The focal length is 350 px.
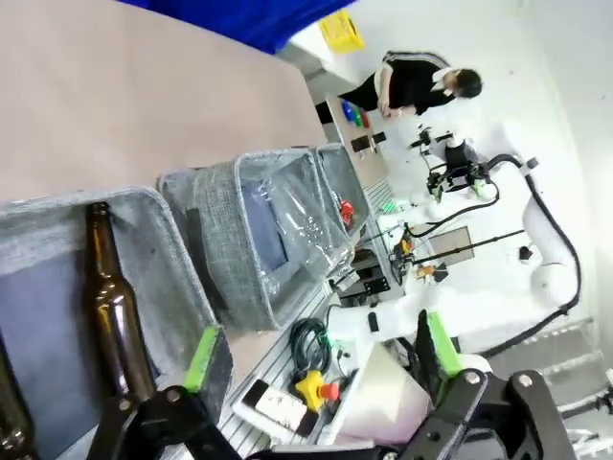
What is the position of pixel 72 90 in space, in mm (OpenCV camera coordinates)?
(-272, -166, 310)

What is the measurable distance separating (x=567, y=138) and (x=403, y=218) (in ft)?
6.710

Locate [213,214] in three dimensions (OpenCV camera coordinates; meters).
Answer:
(-0.106, -0.023, 0.376)

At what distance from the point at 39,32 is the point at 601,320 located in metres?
4.333

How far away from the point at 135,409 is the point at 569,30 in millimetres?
3157

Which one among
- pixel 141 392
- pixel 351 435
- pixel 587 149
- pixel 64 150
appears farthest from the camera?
pixel 587 149

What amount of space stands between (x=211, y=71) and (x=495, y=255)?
3244 millimetres

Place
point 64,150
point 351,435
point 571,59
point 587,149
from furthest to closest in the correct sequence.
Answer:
point 587,149
point 571,59
point 351,435
point 64,150

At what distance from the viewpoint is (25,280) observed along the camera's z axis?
22.6 cm

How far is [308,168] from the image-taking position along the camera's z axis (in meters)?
0.620

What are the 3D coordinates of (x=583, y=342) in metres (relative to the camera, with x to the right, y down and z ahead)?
(2.869, 1.118, 2.677)

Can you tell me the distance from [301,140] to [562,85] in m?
2.852

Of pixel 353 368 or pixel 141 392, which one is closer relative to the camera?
pixel 141 392

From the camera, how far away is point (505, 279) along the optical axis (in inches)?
122.15

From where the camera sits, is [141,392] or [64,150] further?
[64,150]

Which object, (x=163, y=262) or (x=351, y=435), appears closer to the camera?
(x=163, y=262)

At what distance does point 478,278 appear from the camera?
319.7 cm

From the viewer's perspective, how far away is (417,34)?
271.8cm

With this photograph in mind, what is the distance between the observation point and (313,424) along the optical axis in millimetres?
615

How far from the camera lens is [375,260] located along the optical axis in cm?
233.1

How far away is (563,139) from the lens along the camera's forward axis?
2.501m

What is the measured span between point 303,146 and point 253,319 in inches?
23.25

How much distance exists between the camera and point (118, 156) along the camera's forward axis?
361 mm
